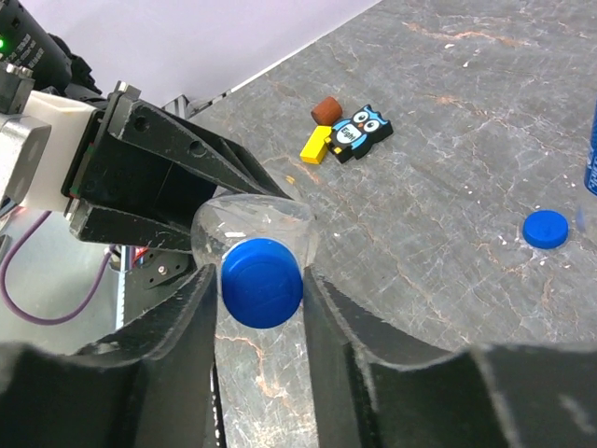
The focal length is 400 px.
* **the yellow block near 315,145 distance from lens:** 49.4 cm
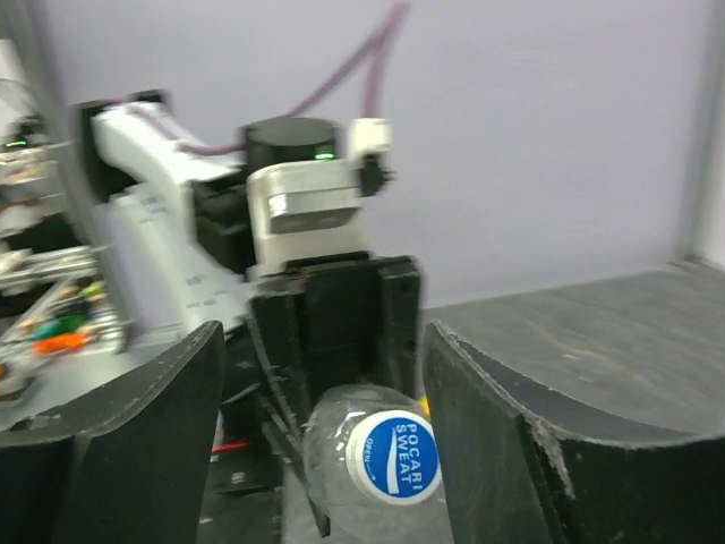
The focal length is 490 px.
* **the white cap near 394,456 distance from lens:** 15.3 cm
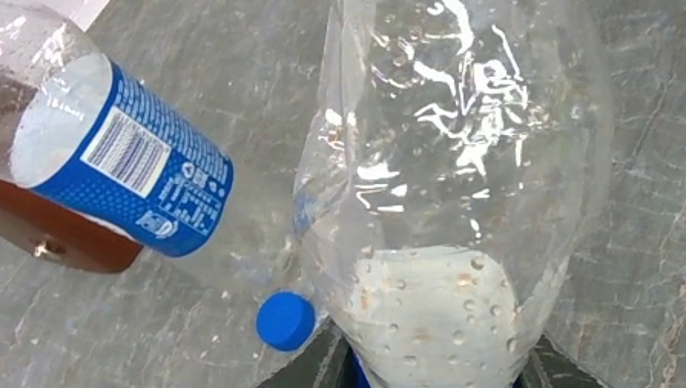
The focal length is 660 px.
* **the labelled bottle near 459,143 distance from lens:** 8.6 cm
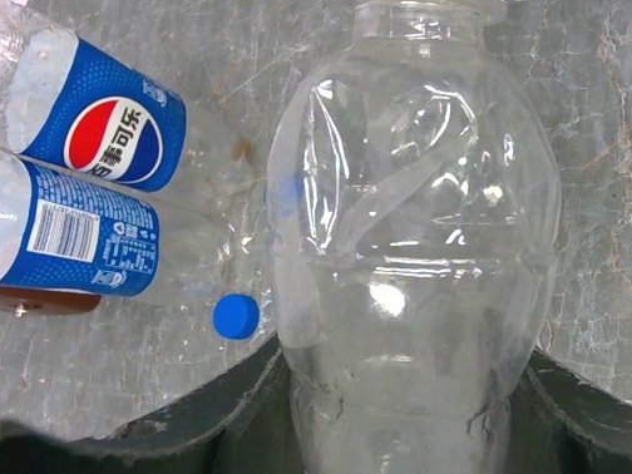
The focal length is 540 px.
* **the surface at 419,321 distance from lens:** 8.2 cm
